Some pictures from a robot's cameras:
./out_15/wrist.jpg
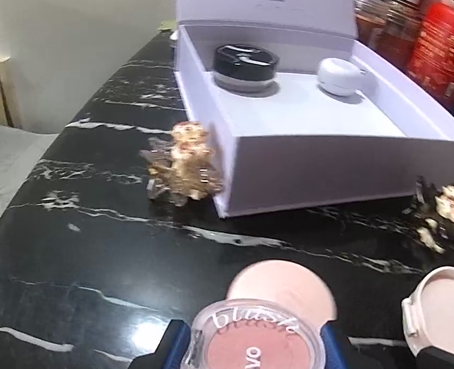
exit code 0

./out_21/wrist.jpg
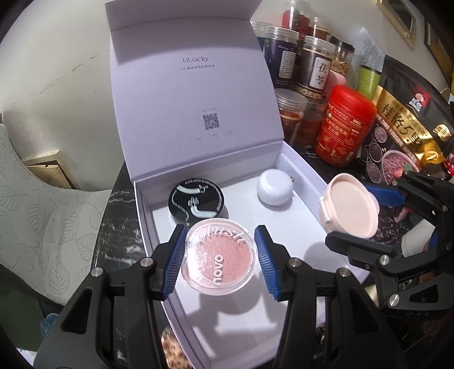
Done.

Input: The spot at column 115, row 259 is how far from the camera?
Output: 6.9 in
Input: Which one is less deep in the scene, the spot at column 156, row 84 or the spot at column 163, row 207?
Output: the spot at column 156, row 84
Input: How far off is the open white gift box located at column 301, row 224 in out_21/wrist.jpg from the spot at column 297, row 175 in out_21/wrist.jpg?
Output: 2.9 in
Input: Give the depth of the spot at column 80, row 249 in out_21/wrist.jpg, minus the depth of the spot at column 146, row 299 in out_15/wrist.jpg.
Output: 10.0 in
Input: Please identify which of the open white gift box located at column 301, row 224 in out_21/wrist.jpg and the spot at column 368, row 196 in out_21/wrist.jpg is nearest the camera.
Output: the spot at column 368, row 196 in out_21/wrist.jpg
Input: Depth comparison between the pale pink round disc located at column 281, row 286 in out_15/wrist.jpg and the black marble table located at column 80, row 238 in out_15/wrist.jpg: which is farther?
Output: the black marble table
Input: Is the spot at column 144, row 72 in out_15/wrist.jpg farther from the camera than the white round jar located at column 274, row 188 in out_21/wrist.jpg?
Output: yes
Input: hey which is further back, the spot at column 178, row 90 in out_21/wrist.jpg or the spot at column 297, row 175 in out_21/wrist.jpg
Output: the spot at column 297, row 175 in out_21/wrist.jpg
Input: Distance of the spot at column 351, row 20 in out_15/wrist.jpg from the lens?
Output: 14.3 in
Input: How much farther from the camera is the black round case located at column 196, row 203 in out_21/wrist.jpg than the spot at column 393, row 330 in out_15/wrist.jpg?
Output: 1.8 in
